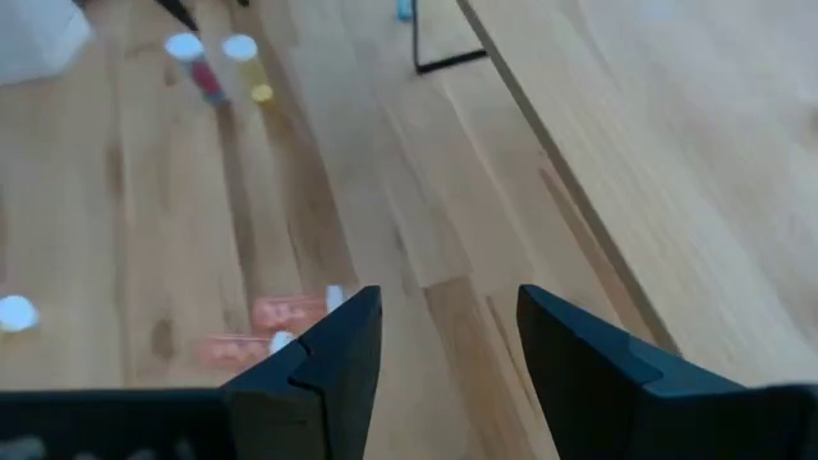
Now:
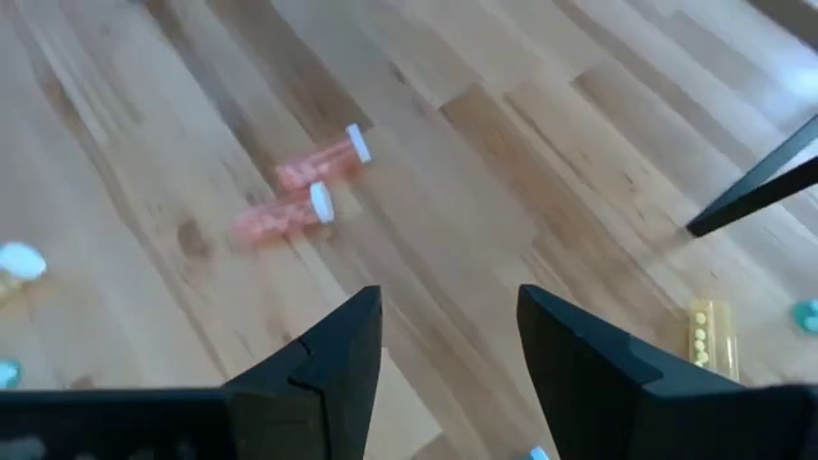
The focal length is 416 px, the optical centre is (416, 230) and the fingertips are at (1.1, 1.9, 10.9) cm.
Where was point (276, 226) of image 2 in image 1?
[236, 355]
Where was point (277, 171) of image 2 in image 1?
[257, 304]
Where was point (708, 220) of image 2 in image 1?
out of view
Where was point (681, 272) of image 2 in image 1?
out of view
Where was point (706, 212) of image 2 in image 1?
out of view
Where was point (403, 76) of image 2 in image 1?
[401, 245]
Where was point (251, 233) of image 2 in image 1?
[212, 353]
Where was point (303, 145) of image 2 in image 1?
[291, 284]
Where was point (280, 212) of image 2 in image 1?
[244, 345]
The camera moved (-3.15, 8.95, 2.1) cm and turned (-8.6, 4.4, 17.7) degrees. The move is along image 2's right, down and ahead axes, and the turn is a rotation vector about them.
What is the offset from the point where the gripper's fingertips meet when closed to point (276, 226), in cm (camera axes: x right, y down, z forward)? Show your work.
In image 1: (236, 355)
Lens distortion: small
Without the rotation = (236, 355) rotated by (8.6, -4.4, -17.7) degrees = (243, 346)
Shift in y = 346 - 226 = 120 px
Pixels from centre = 346 - 230 = 116 px
Depth = (focal length × move down - pixels from centre × move ahead) / shift = (416 × 8.95 - 116 × 2.1) / 120 = (3723.2 - 243.6) / 120 = 3479.6 / 120 = 29.0 cm
Right of the camera = (x - centre x) × depth / focal length = (276 - 416) × 29.0 / 416 = -9.8 cm
Down from the camera = (y - centre y) × depth / focal length = (226 - 230) × 29.0 / 416 = -0.3 cm
Offset = (right, down, depth) - fingertips = (-9.8, -0.3, 29.0) - (1.1, 1.9, 10.9) = (-10.9, -2.2, 18.1) cm
Would the fingertips close on that exact spot? no
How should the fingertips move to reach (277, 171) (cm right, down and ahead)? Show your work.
In image 1: (257, 304)
Lens distortion: small
Without the rotation = (257, 304) rotated by (8.6, -4.4, -17.7) degrees = (245, 293)
Shift in y = 293 - 171 = 122 px
Pixels from centre = 293 - 230 = 63 px
Depth = (focal length × move down - pixels from centre × move ahead) / shift = (416 × 8.95 - 63 × 2.1) / 122 = (3723.2 - 132.3) / 122 = 3590.9 / 122 = 29.4 cm
Right of the camera = (x - centre x) × depth / focal length = (277 - 416) × 29.4 / 416 = -9.8 cm
Down from the camera = (y - centre y) × depth / focal length = (171 - 230) × 29.4 / 416 = -4.2 cm
Offset = (right, down, depth) - fingertips = (-9.8, -4.2, 29.4) - (1.1, 1.9, 10.9) = (-10.9, -6.1, 18.5) cm
Would the fingertips close on that exact spot? no
